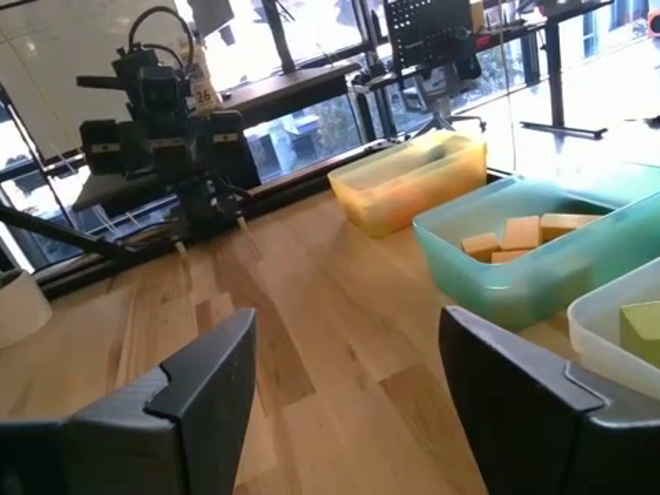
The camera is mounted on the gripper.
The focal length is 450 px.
As far as I can tell, pixel (480,459) is 8.8 cm from the camera.
Weighing pixel (205,224) against pixel (613,227) for camera distance, the nearer is pixel (613,227).
A string stretched from pixel (524,272) to pixel (205,224) would measure 53.7 cm.
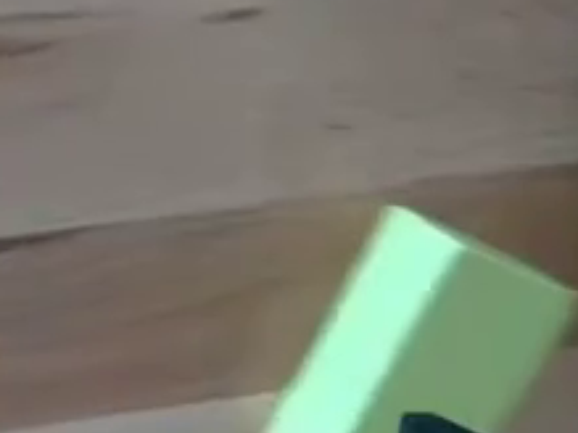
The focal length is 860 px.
As far as I can tell, pixel (80,114) is 16.7 cm from the camera.
A string stretched from pixel (349,154) to pixel (162,418) would measure 7.0 cm.
